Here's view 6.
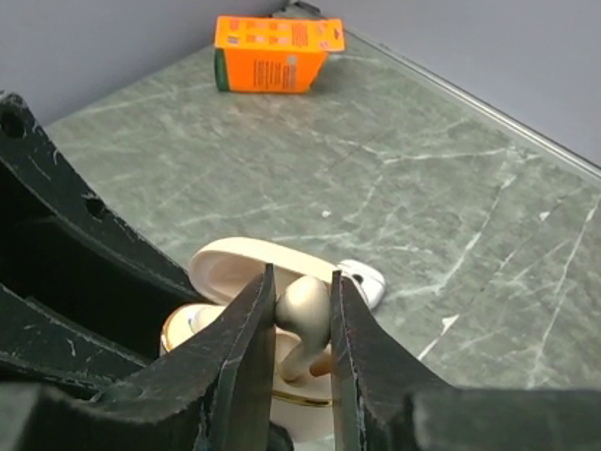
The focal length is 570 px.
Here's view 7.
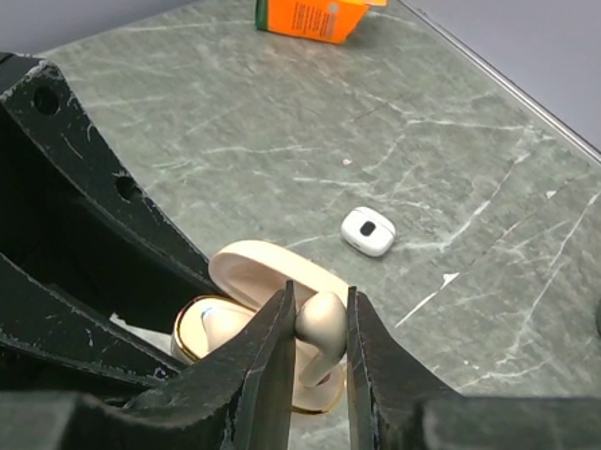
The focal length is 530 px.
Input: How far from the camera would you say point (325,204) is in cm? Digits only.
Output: 57.2
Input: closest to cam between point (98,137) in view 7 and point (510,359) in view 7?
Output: point (98,137) in view 7
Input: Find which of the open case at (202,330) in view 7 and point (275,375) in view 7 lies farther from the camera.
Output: open case at (202,330) in view 7
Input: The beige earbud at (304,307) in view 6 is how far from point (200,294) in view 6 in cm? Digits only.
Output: 4.4
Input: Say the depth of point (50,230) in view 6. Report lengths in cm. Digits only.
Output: 16.1
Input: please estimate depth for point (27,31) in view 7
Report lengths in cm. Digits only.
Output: 65.2
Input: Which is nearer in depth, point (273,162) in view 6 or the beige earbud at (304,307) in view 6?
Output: beige earbud at (304,307) in view 6
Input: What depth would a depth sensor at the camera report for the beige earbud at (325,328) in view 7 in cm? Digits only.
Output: 13.7
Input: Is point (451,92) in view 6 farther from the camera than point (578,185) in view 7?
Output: yes
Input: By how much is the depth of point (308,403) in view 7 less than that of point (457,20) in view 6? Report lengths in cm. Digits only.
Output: 59.2
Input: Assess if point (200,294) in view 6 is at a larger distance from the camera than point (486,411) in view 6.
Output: yes
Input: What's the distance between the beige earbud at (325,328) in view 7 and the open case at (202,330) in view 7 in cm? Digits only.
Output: 4.0
